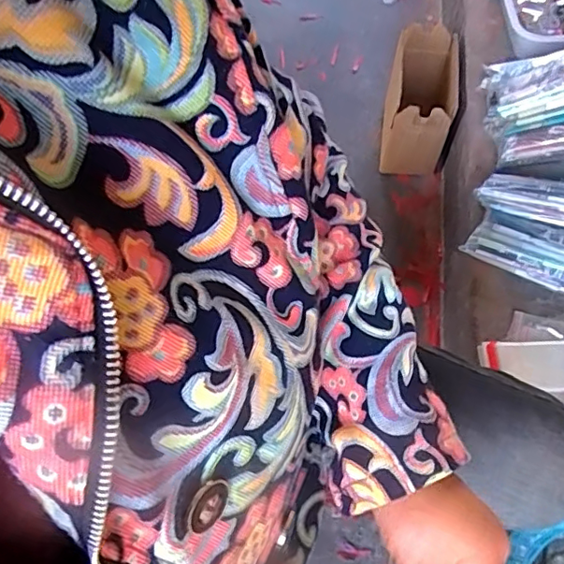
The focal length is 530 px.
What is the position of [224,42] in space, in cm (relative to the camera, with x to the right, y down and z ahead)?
(-2.2, -9.3, 20.5)

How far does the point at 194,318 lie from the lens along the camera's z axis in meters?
0.214

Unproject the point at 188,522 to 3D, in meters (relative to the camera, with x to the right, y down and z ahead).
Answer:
(-0.039, 0.101, 0.226)

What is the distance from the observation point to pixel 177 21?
0.619ft

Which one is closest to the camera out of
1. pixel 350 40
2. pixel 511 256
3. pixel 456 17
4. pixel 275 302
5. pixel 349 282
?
pixel 275 302

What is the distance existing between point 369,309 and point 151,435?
0.175m

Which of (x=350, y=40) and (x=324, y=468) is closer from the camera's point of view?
(x=324, y=468)

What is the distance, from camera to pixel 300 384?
0.884 ft

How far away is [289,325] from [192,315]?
0.210 feet

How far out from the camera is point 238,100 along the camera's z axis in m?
0.216

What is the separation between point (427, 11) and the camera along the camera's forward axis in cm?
131.4

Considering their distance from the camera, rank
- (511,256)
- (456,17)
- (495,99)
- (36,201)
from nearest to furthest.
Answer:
(36,201)
(511,256)
(495,99)
(456,17)

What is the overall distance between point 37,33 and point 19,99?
22mm

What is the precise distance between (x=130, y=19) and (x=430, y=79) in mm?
974

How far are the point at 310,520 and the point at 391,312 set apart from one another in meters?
0.161

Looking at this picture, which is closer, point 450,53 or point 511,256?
point 511,256

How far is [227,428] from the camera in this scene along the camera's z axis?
23.4cm

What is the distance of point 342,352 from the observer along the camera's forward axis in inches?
13.03

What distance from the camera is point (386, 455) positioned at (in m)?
0.300

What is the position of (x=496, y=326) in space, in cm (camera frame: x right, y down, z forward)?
(29.5, 6.2, 73.5)

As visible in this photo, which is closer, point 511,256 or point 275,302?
point 275,302

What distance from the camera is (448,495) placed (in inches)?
11.89

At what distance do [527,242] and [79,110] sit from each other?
0.702 meters
